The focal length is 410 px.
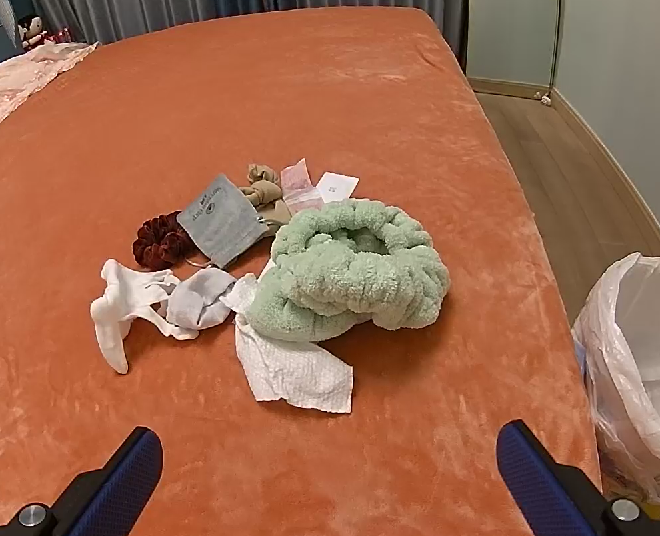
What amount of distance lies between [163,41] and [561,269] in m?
1.535

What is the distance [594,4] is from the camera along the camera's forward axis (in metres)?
1.248

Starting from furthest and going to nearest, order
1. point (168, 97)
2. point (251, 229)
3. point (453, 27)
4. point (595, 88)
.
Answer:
point (453, 27) > point (595, 88) > point (168, 97) > point (251, 229)

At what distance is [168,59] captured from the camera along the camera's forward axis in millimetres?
1058

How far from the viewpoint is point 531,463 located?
0.280 ft

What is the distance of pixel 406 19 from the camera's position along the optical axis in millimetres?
1168

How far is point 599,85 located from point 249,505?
1.932 m

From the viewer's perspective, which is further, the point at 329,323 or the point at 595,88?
the point at 595,88

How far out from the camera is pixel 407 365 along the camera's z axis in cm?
33.4

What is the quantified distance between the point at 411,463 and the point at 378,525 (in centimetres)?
5.3

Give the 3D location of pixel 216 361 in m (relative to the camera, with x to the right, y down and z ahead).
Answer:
(-0.101, 0.082, 0.350)

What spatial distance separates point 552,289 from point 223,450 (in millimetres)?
359

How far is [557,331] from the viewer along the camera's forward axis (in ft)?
1.157

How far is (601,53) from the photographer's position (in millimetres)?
1307

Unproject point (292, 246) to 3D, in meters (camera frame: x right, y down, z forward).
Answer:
(-0.032, -0.019, 0.353)

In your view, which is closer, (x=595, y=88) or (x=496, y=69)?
(x=595, y=88)

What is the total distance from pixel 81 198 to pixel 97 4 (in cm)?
198.3

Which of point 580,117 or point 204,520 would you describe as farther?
point 580,117

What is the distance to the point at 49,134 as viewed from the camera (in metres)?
0.808

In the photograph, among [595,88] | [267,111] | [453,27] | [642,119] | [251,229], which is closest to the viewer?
[251,229]

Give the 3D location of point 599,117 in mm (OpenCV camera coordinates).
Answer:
(1163, -684, 1426)

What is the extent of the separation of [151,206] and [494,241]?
1.453 feet

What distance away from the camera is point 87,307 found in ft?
1.335
